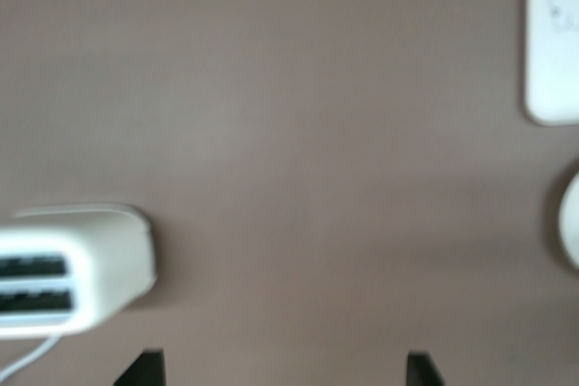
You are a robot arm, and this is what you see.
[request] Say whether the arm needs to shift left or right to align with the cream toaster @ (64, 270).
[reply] left
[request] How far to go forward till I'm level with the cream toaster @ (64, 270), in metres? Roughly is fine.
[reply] 0.32
